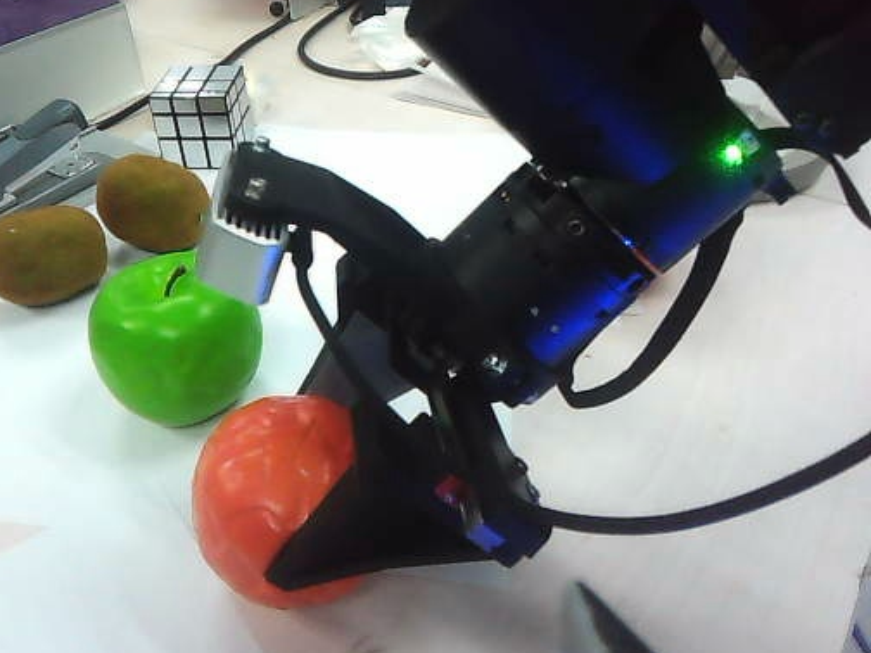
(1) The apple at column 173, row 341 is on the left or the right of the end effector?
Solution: left
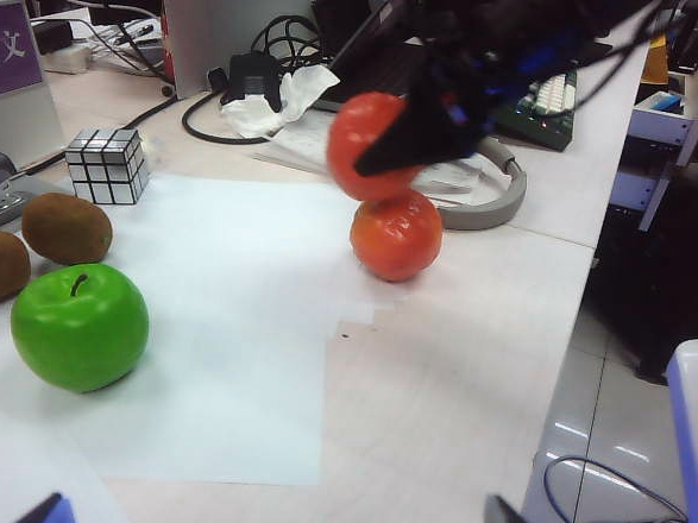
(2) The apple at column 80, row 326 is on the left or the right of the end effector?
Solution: left
